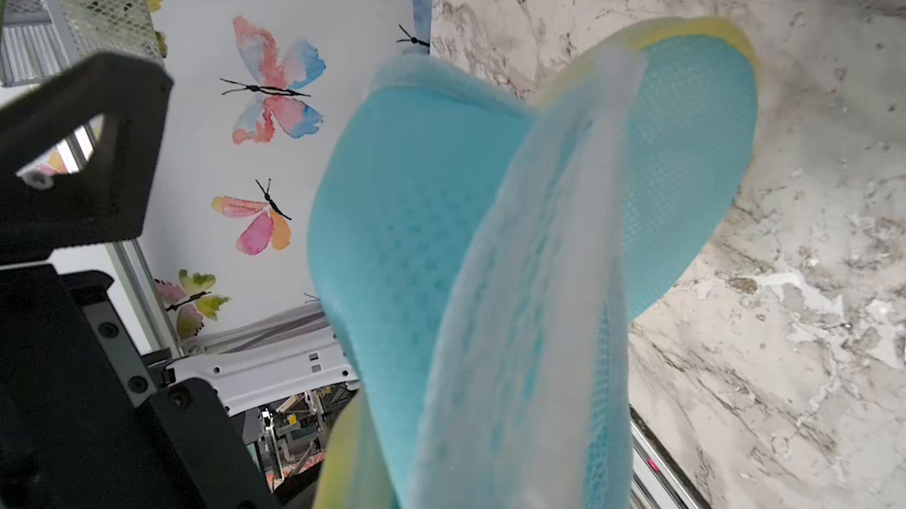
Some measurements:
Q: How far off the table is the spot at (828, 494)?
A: 0 mm
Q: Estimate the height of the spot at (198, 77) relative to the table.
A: 250 mm
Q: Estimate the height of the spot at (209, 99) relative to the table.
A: 244 mm
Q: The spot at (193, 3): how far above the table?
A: 238 mm
